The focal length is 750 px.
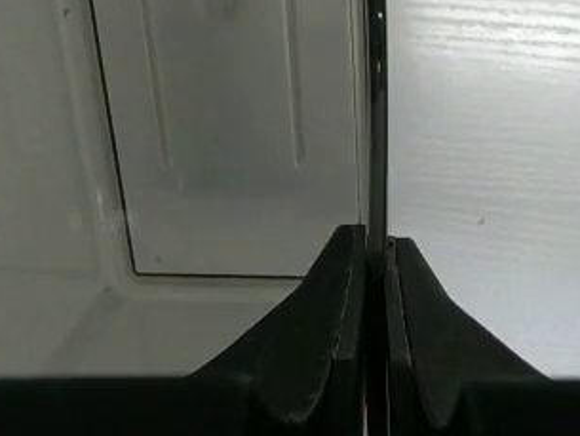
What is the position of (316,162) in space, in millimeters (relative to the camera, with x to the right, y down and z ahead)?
(11, -23, 304)

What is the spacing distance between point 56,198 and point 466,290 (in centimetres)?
17.6

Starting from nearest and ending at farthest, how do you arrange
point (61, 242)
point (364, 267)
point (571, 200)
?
point (364, 267)
point (571, 200)
point (61, 242)

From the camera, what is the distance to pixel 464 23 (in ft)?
0.93

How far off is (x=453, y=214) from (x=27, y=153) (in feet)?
0.58

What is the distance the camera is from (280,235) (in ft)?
1.04

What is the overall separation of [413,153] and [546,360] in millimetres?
113

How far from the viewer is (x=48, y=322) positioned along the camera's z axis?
0.34 meters

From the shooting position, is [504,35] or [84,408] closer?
[84,408]

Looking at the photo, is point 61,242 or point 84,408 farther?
point 61,242

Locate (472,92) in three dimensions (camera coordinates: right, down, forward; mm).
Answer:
(73, -50, 292)

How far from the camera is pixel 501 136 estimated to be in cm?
29.7

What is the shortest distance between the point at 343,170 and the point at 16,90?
0.439ft

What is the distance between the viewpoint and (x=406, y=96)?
11.62 inches

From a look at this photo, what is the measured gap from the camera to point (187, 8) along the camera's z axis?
0.945 feet

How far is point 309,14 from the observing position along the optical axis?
0.28m

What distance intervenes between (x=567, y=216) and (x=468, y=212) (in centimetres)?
4.2

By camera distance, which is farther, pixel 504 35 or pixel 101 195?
pixel 101 195

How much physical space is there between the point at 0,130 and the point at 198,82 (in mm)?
84

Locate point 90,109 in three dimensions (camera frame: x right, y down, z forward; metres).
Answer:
(-0.079, -0.044, 0.308)

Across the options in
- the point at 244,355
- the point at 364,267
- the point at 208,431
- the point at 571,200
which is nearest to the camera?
the point at 208,431

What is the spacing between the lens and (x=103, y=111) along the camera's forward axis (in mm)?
307

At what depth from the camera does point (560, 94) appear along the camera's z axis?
289 millimetres
